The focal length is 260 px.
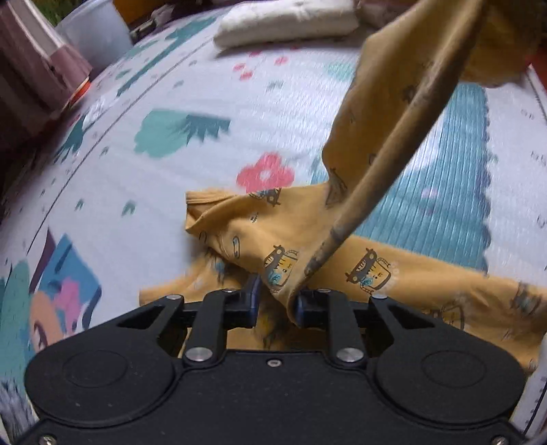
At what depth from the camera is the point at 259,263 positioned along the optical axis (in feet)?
0.536

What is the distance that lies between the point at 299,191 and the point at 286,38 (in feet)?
1.258

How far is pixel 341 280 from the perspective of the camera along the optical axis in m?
0.156

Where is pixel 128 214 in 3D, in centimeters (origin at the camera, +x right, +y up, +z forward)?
(-17.8, 0.8, 27.4)

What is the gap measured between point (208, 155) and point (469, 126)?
314mm

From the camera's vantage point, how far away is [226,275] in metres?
0.202

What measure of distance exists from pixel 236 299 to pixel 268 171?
16.4 centimetres

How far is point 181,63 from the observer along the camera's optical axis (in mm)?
480

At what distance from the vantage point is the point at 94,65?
75.0cm

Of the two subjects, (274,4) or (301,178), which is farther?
(274,4)

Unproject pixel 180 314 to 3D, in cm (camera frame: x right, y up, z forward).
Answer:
(-3.5, -3.5, 8.6)

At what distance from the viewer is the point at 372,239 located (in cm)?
18.8

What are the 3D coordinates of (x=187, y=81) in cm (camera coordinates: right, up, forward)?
(-16.4, 26.3, 41.0)

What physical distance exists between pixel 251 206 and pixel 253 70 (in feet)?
0.953

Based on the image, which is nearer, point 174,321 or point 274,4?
point 174,321

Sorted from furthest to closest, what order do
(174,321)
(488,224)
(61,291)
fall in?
(61,291)
(488,224)
(174,321)

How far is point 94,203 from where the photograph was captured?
0.310 m

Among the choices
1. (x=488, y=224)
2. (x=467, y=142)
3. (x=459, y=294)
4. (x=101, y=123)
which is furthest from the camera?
(x=101, y=123)

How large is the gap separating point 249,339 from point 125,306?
13.8cm

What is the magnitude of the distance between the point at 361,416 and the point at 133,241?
0.275 m

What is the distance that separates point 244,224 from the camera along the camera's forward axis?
0.188 m

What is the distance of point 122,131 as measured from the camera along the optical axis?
0.390 meters

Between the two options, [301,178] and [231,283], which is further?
[301,178]
